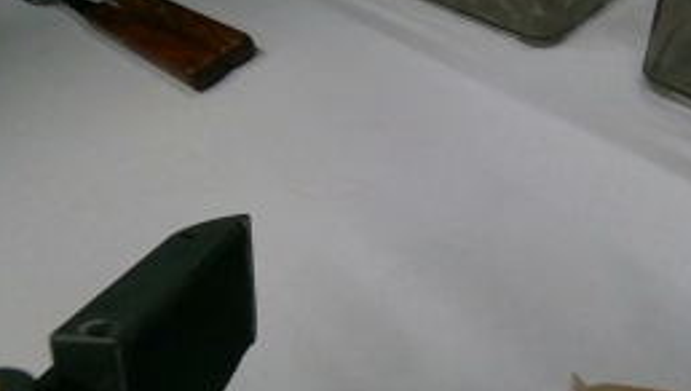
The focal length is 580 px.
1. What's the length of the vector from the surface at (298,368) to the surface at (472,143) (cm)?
About 9.3 centimeters
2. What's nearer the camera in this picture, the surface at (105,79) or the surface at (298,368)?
The surface at (298,368)
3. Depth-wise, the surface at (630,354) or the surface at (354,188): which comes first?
The surface at (630,354)
